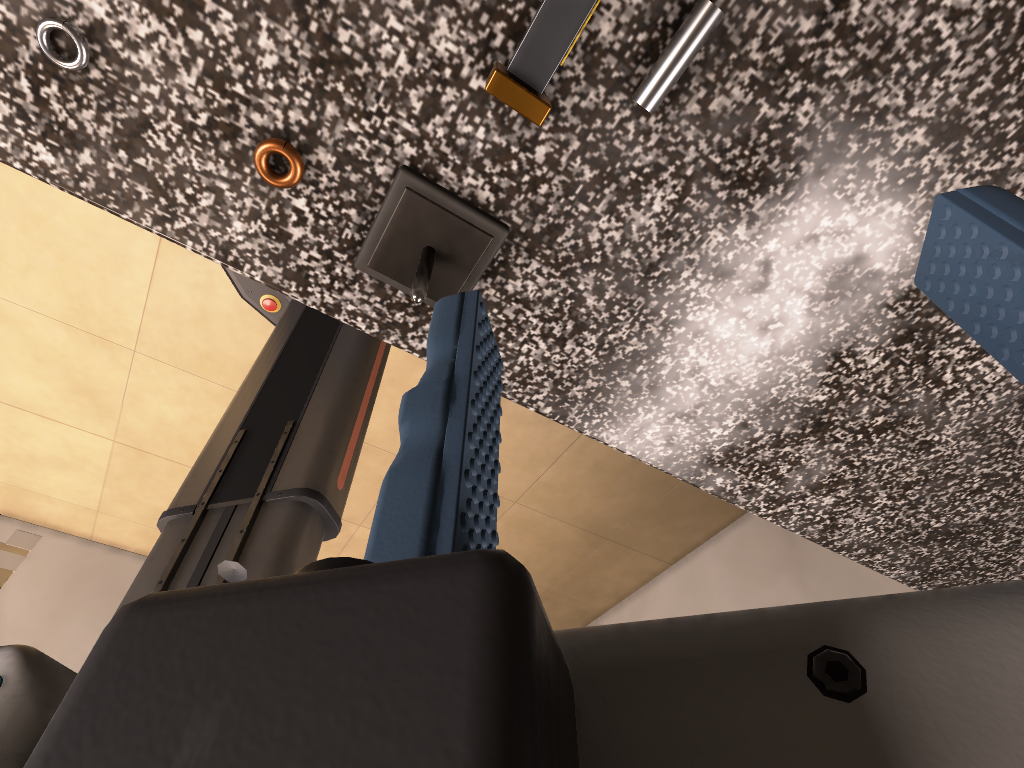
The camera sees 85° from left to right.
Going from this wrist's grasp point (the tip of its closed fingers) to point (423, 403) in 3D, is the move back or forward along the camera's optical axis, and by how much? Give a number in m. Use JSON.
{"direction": "back", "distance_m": 0.036}

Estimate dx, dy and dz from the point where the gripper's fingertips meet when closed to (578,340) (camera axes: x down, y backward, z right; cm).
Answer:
(-2.8, -40.4, 6.9)

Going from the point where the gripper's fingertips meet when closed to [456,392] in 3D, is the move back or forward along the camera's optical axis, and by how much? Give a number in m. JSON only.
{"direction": "back", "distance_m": 0.034}

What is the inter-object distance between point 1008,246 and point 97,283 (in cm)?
189.9

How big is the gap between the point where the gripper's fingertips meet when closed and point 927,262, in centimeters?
9.6

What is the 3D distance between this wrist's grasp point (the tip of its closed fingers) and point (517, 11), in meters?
0.33

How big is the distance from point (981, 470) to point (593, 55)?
65.8 centimetres

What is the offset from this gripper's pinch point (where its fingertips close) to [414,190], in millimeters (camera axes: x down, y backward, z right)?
(-136, -297, -72)

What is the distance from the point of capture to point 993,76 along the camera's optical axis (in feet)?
1.30

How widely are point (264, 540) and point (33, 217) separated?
130.0 centimetres

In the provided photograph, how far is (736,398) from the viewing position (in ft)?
1.93

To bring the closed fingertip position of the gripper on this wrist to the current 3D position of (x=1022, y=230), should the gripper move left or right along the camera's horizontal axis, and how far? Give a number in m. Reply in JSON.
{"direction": "right", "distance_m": 0.095}

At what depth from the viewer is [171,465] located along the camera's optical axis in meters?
1.99

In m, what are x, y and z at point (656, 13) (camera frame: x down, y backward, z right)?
(-0.248, -0.372, 0.097)

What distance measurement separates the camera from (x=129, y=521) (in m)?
2.20

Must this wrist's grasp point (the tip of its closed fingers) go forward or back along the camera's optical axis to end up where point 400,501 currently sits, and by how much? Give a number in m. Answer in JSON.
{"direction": "back", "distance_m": 0.053}

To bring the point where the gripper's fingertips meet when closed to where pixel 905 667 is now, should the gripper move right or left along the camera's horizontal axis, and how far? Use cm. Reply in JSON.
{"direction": "right", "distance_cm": 3.5}

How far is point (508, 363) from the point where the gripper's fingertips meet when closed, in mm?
422

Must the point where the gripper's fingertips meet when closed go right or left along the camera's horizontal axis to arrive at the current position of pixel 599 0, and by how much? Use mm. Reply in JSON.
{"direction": "right", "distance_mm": 61}

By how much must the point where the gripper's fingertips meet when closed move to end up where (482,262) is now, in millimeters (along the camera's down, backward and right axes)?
(-89, -337, -21)
